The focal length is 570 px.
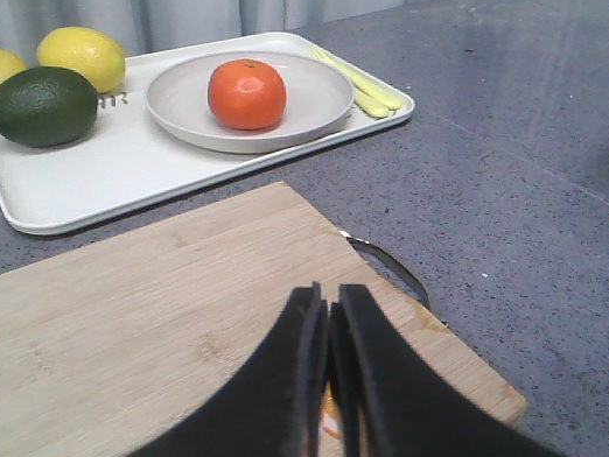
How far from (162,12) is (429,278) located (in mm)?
500

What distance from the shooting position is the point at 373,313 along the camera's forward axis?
109 millimetres

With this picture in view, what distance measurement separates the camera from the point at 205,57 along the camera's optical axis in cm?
61.1

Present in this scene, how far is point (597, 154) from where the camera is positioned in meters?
0.516

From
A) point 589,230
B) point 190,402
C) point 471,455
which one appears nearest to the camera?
point 471,455

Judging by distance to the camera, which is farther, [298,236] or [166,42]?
[166,42]

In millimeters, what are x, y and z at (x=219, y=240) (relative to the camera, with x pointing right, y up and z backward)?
(-57, -8, -390)

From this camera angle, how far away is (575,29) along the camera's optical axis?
79.9cm

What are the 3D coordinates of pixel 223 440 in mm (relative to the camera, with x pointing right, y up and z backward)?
(-9, -24, -67)

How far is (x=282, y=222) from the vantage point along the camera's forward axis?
40.6 cm

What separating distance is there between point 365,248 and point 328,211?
53mm

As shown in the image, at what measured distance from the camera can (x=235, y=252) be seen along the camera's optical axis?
0.381m

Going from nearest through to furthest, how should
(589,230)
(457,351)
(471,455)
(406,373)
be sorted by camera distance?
1. (471,455)
2. (406,373)
3. (457,351)
4. (589,230)

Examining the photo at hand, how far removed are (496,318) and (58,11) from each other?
0.570 metres

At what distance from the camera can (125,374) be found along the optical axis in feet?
1.005

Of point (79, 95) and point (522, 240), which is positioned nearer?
point (522, 240)

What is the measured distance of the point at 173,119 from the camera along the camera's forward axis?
54.6 cm

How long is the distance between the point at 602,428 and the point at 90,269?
0.998 feet

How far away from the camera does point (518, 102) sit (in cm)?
60.4

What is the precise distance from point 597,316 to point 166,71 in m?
0.446

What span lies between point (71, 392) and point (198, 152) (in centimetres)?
25.4

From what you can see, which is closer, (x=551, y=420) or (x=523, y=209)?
(x=551, y=420)

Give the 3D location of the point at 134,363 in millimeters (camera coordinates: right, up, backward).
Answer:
(-89, -70, -312)
